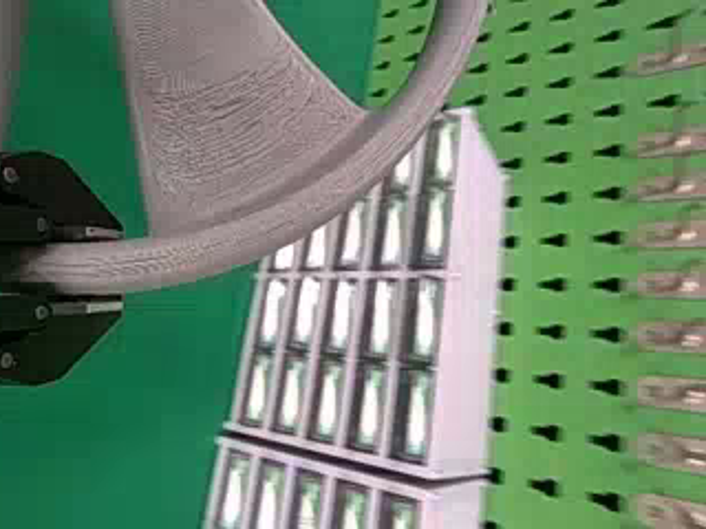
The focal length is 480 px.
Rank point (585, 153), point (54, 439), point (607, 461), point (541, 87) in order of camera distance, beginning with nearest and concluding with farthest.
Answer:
point (54, 439) < point (607, 461) < point (585, 153) < point (541, 87)

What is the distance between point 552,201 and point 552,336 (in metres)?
0.15

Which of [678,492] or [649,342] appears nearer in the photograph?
[678,492]

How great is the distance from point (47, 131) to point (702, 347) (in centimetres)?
57.0

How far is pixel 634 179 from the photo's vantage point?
0.51m

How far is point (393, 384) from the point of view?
1.311ft

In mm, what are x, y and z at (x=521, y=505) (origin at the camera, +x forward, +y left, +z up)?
(461, -159, -229)

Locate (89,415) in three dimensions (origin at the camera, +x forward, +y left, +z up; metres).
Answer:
(0.365, 0.213, -0.122)

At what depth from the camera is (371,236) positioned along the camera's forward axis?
459mm

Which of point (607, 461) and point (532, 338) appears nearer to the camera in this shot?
point (607, 461)

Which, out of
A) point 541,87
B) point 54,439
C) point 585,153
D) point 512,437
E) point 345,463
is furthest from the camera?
point 541,87

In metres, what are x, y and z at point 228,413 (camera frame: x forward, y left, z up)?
(0.480, 0.129, -0.154)

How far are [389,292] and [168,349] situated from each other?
209mm

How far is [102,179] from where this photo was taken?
380 millimetres

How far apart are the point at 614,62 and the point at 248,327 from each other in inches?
19.86

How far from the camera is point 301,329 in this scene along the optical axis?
46.4cm

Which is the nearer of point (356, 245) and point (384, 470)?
point (384, 470)

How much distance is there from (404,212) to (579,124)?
25.5 centimetres

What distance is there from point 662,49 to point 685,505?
1.482 feet

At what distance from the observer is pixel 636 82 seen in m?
0.54

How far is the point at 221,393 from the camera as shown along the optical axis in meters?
0.47

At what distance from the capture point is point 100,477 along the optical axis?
370 millimetres

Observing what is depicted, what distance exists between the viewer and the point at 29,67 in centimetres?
33.3
